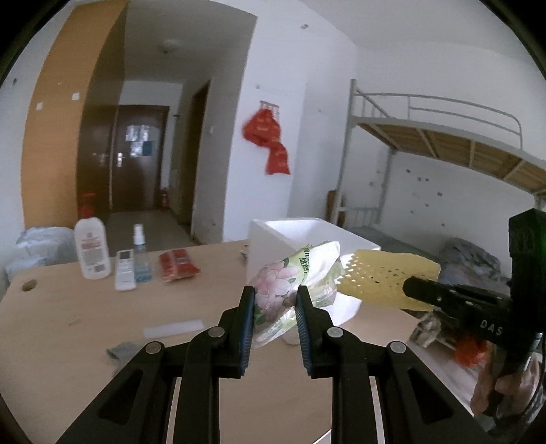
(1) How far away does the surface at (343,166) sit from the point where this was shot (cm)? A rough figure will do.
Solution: 152 centimeters
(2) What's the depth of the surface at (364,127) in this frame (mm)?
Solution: 1441 millimeters
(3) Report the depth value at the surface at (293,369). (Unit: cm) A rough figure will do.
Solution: 26 centimeters
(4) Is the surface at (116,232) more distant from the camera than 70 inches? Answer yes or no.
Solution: yes
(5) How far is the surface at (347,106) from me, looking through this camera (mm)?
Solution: 2178 millimeters
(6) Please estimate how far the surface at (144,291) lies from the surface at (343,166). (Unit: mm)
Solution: 1563 millimeters
